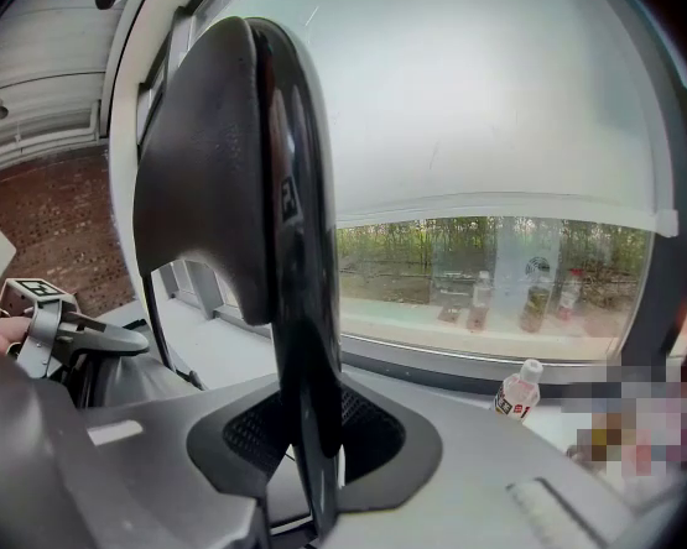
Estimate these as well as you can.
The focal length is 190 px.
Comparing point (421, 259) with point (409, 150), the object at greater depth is point (421, 259).
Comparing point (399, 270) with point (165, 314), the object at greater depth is point (165, 314).
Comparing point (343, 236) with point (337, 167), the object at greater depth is point (343, 236).
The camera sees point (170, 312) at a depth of 99.6 cm.
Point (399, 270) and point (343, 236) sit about 17.3 cm from each other.
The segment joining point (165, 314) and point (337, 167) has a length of 145.1 cm.
